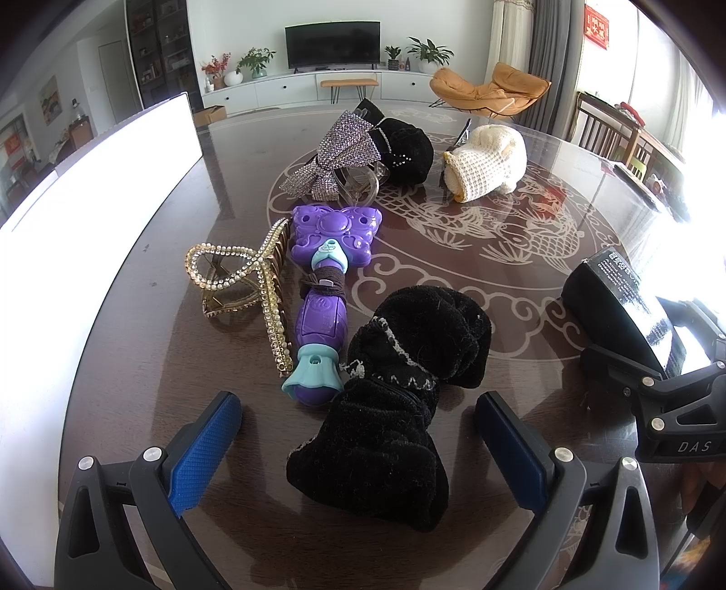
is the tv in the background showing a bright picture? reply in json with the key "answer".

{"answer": "no"}

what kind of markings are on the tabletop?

the tabletop has pale, swirling decorative line patterns on it.

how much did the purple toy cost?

i can't tell the price of the purple toy from a photo.

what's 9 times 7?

it's 63

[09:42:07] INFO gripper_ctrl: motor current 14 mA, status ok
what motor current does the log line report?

the log line reports a motor current of 14 mA.

Which is closest to the camera between the cream knitted pouch at (488, 166) and the round table at (136, 363)?

round table

If you measured straight from the silver rhinestone bow clip at (338, 157) to the purple butterfly toy at (325, 291) with a ruler, what would you get, in inches? A rough figure will do. Leave out the unit.

4

